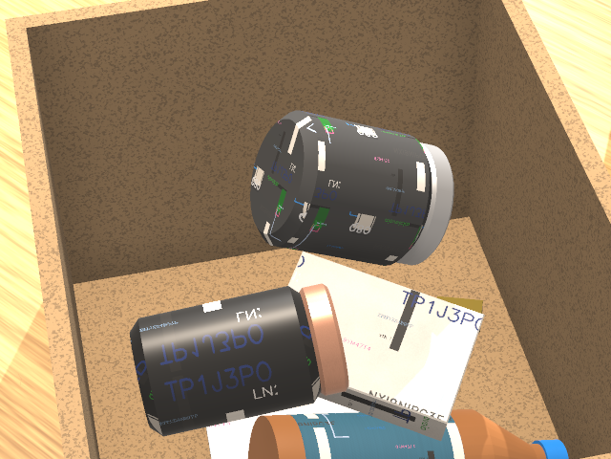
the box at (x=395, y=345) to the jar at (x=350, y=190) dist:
4 inches
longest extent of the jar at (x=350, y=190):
5 inches
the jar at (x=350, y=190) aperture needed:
3 inches
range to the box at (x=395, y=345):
37 inches
